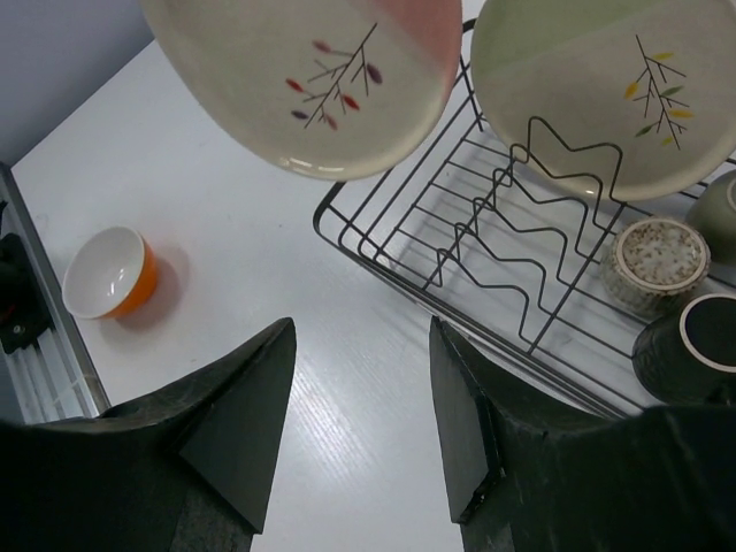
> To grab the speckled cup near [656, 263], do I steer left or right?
Right.
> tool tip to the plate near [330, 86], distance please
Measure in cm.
Approx. 18.7 centimeters.
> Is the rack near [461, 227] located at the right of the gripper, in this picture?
Yes.
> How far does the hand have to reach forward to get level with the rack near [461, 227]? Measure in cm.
Approx. 24.7 centimeters.
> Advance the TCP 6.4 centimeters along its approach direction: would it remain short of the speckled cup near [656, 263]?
Yes.
